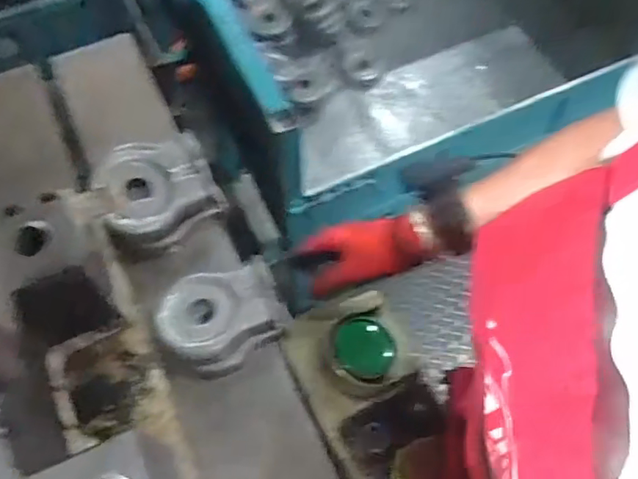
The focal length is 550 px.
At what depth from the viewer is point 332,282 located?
0.573 metres

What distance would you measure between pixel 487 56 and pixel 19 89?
100.2 centimetres

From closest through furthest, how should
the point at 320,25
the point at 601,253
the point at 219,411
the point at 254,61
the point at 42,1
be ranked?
the point at 601,253 < the point at 219,411 < the point at 254,61 < the point at 320,25 < the point at 42,1

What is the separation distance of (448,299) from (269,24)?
940 mm

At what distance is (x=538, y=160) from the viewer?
0.477 metres

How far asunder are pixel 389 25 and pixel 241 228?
722mm

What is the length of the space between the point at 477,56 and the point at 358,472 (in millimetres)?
1038

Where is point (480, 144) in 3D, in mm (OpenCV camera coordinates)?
(292, -172, 1001)

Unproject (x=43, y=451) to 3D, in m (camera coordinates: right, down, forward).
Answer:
(-0.215, 0.166, 0.433)

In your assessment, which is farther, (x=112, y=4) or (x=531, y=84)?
(x=112, y=4)

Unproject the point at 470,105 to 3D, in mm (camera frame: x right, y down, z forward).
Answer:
(343, -304, 1257)

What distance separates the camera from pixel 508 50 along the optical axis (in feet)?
4.318

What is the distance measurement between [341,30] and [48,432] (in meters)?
1.166

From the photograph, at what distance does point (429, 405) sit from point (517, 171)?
264 mm

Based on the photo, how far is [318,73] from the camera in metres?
1.284

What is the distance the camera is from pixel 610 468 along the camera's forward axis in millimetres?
226

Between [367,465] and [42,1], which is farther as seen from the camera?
[42,1]

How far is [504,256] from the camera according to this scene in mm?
343

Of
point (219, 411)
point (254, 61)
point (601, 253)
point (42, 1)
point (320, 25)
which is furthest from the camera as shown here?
point (42, 1)

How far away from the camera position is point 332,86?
1.283 meters

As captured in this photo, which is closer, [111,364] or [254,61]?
[111,364]

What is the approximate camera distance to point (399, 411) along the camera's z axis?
58.7 centimetres

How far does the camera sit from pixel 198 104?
1595 mm
